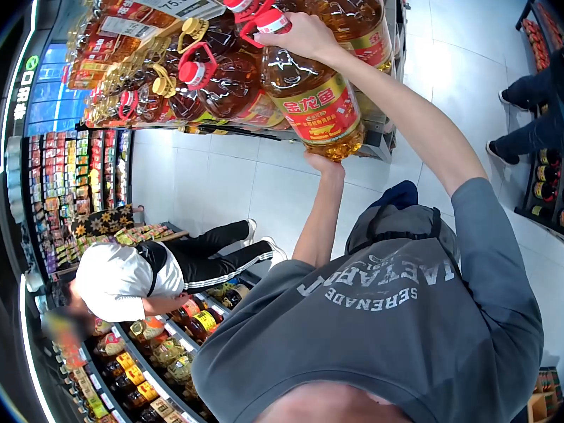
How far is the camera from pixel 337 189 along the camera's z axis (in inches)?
18.04

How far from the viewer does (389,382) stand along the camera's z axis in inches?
4.48

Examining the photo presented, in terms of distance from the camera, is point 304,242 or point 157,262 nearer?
point 304,242

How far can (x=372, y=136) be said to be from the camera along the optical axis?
49.9 cm

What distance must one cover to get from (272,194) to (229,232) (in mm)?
449

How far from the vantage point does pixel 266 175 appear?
1.697 meters

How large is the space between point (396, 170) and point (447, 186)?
1.138 m

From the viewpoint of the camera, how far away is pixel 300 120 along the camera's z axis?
0.383 meters

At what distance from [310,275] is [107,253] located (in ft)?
3.322

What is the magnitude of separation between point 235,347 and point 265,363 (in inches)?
1.67

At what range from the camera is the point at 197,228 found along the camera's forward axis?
2.472m

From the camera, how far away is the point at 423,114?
190 millimetres

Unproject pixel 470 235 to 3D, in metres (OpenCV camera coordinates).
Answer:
(0.197, 0.023, 0.162)

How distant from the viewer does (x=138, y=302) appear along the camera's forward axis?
0.753 meters

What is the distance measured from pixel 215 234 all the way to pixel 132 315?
88.4 cm

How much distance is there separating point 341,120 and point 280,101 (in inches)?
4.60

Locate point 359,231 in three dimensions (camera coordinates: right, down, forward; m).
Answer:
(0.199, 0.051, 0.531)

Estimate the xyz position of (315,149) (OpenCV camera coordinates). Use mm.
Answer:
(77, -143, 480)

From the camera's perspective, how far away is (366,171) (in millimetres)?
1377
